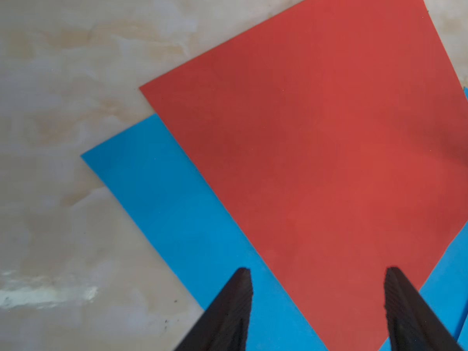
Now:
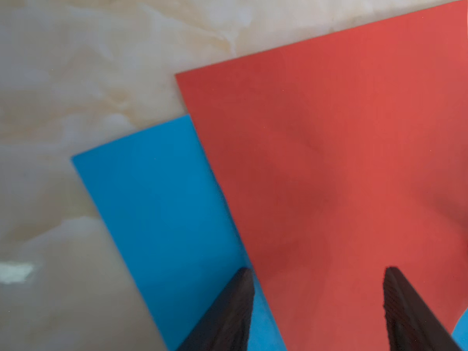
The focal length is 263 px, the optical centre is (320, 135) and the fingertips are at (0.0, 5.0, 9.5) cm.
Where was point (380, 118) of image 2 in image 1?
[331, 79]
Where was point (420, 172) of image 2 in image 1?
[384, 119]
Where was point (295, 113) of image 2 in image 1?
[248, 91]
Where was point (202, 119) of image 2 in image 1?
[170, 112]
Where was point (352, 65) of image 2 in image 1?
[295, 40]
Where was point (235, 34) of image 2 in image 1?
[186, 39]
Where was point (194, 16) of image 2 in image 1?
[150, 34]
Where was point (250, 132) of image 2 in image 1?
[210, 115]
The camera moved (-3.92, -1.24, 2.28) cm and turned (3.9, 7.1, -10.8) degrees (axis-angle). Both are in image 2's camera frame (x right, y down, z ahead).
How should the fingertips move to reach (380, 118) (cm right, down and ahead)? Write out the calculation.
In image 1: (331, 79)
Lens distortion: small
With the camera's turn undone = (331, 79) rotated by (-3.9, -7.1, 10.8) degrees = (307, 97)
Disparity in x = 307 - 380 = -73 px
Pixels from centre = 307 - 320 = -13 px
Depth = (focal length * move right - pixels from centre * move ahead) / disparity = (263 * (-3.92) - (-13) * 2.28) / (-73) = (-1030.96 - (-29.64)) / (-73) = -1001.32 / (-73) = 13.7 cm
Right of the camera = (x - centre x) * depth / focal length = (380 - 320) * 13.7 / 263 = 3.1 cm
Down from the camera = (y - centre y) * depth / focal length = (118 - 135) * 13.7 / 263 = -0.9 cm
Offset = (right, down, depth) - fingertips = (3.1, -0.9, 13.7) - (0.0, 5.0, 9.5) = (3.1, -5.9, 4.2) cm
Between the fingers? no
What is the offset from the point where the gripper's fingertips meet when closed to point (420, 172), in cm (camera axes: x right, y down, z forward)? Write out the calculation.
In image 1: (384, 119)
Lens distortion: small
With the camera's turn undone = (384, 119) rotated by (-3.9, -7.1, 10.8) degrees = (351, 146)
Disparity in x = 351 - 420 = -69 px
Pixels from centre = 351 - 320 = 31 px
Depth = (focal length * move right - pixels from centre * move ahead) / disparity = (263 * (-3.92) - 31 * 2.28) / (-69) = (-1030.96 - 70.68) / (-69) = -1101.64 / (-69) = 16.0 cm
Right of the camera = (x - centre x) * depth / focal length = (420 - 320) * 16.0 / 263 = 6.1 cm
Down from the camera = (y - centre y) * depth / focal length = (172 - 135) * 16.0 / 263 = 2.3 cm
Offset = (right, down, depth) - fingertips = (6.1, 2.3, 16.0) - (0.0, 5.0, 9.5) = (6.1, -2.7, 6.5) cm
Between the fingers? no
